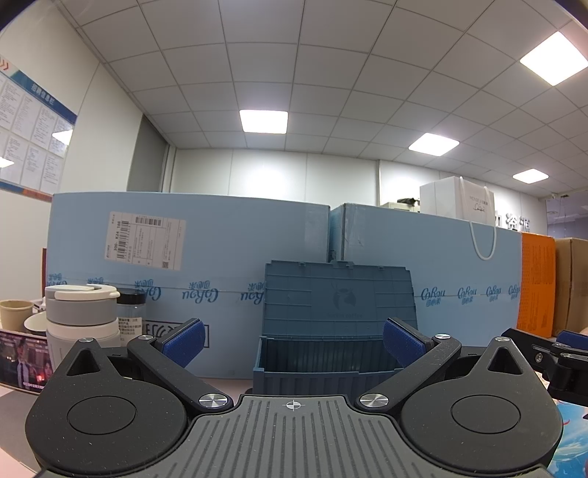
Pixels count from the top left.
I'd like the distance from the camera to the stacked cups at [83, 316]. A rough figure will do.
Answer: 7 inches.
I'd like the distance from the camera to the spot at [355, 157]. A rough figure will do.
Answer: 163 inches.
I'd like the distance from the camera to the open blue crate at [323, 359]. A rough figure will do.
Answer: 12 inches.
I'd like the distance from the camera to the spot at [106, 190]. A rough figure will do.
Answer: 90 inches.
